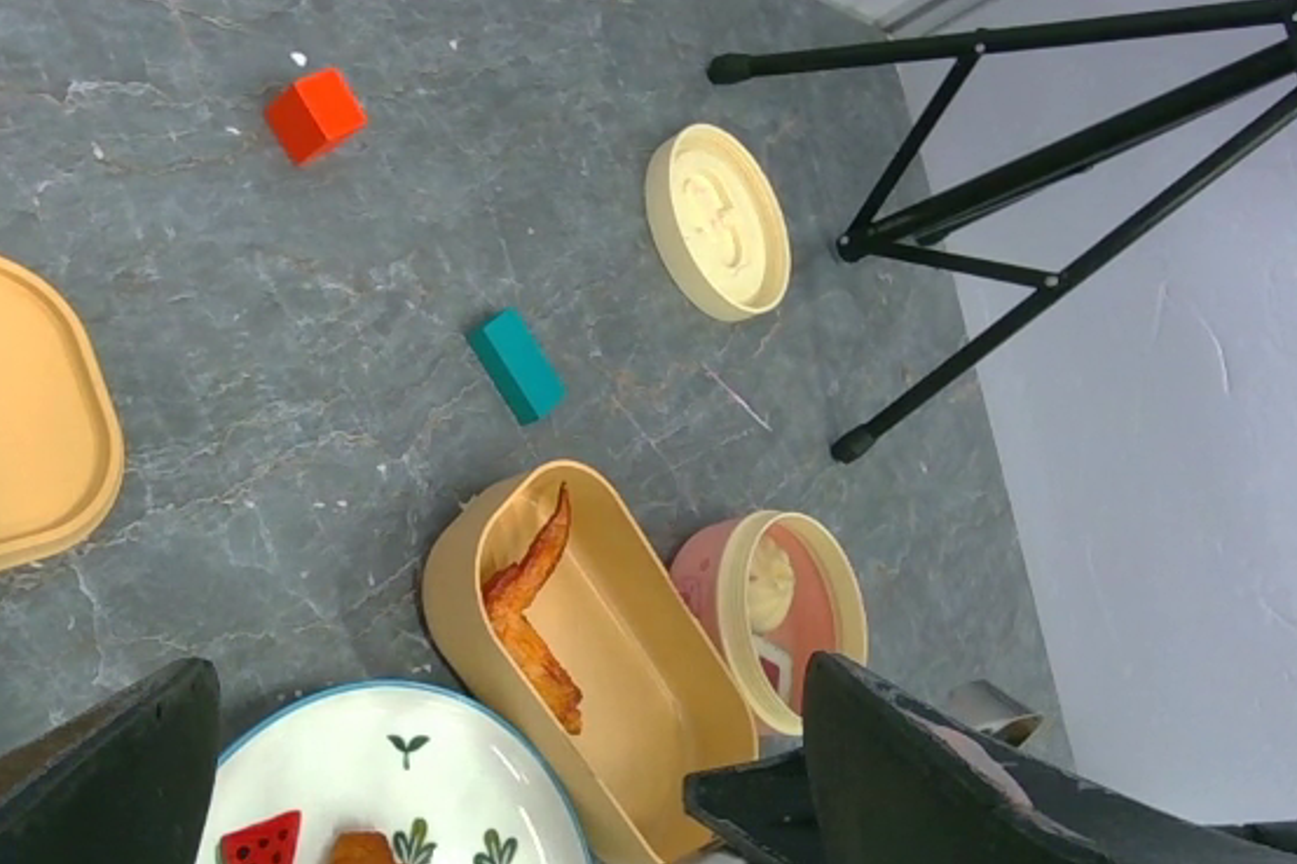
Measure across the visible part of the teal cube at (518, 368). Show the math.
Actual span ≈ 5.0 cm
Endpoints: (490, 321), (547, 415)
Span in the image = √((547 - 490)² + (415 - 321)²) = 110 px
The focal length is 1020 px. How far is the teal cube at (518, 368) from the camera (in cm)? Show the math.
Distance = focal length · actual span / span in the image = 1020 · 5.0 / 110 = 46.4 cm
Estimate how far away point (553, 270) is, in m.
0.515
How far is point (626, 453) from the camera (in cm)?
52.8
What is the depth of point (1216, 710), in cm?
80.5
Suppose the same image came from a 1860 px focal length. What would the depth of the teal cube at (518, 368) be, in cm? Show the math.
Distance = focal length · actual span / span in the image = 1860 · 5.0 / 110 = 84.5 cm
